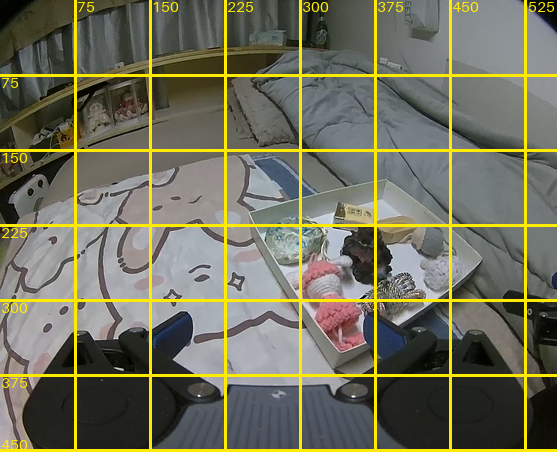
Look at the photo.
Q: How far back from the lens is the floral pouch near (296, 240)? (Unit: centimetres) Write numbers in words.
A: Thirty-nine centimetres.
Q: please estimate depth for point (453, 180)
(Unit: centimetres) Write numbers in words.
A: Forty centimetres.
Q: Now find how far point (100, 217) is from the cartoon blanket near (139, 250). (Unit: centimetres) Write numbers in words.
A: Nineteen centimetres.
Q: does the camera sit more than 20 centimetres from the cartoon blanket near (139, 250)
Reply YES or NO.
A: YES.
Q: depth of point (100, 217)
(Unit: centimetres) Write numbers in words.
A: Forty-eight centimetres.
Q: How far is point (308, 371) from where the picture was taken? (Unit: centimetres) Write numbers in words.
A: Twenty-seven centimetres.
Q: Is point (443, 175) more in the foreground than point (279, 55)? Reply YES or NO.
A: YES.
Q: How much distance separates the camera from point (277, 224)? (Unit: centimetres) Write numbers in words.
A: Forty-one centimetres.
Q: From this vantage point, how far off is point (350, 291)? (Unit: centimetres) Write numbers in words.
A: Thirty-six centimetres.
